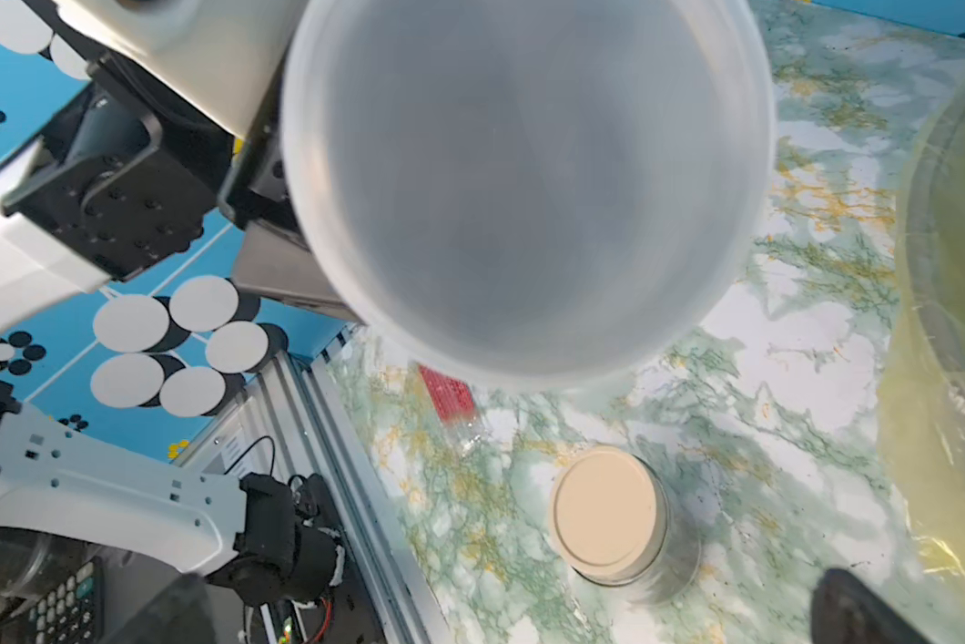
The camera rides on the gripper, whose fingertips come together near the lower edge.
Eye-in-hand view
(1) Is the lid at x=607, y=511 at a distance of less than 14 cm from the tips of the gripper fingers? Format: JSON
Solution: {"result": false}
